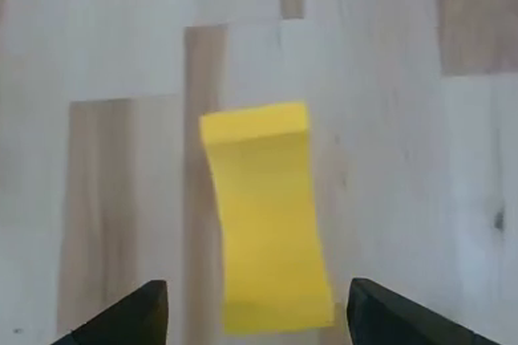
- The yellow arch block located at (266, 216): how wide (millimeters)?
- Around 28mm across.
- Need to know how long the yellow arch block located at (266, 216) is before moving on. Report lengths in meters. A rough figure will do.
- It measures roughly 0.06m.
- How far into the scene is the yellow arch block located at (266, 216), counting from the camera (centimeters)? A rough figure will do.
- About 13cm.
